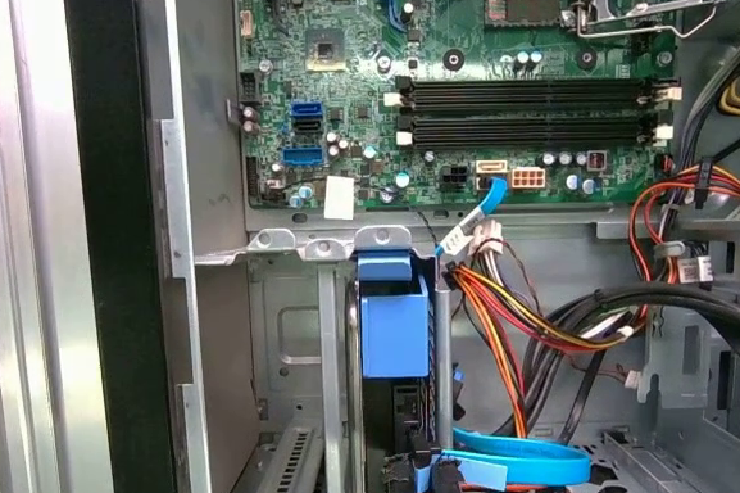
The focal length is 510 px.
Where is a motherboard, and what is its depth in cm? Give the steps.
Pixel: (404, 90)
Opposite edges: (240, 95), (676, 95)
Apparent size = 676 − 240 = 436 px
True size ≈ 24.0 cm
Distance from the camera = focal length × true size ÷ apparent size = 510 × 24.0 ÷ 436 = 28.1 cm
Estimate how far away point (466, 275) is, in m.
0.261
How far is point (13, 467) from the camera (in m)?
0.337
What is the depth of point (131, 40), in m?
0.135
